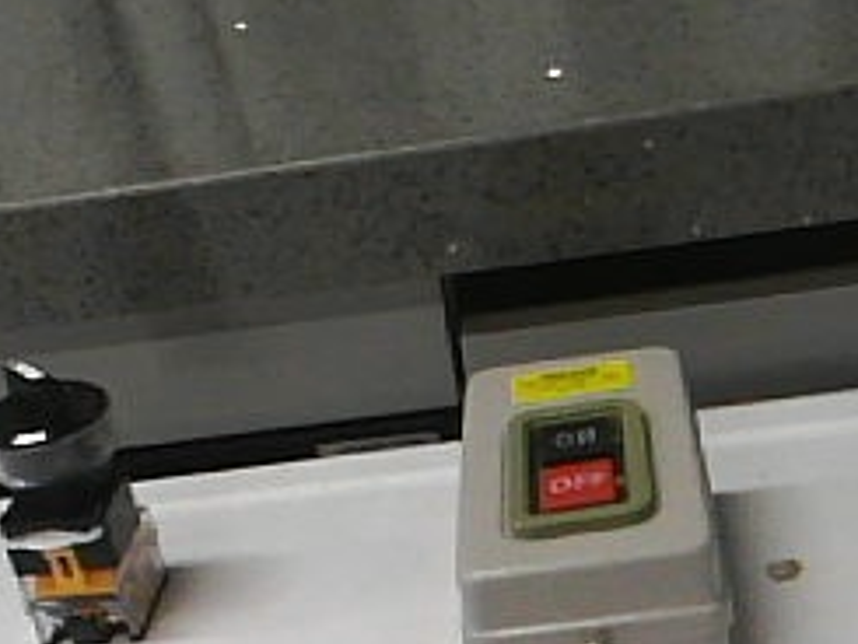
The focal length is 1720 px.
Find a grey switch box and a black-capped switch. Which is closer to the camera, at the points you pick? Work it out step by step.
Grey switch box: pixel (593, 551), depth ≈ 37.0 cm
Black-capped switch: pixel (61, 512), depth ≈ 44.2 cm
Compare the depths: 37.0 < 44.2
Closer: grey switch box
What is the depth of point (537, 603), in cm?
37.2
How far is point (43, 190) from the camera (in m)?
0.499
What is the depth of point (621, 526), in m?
0.375
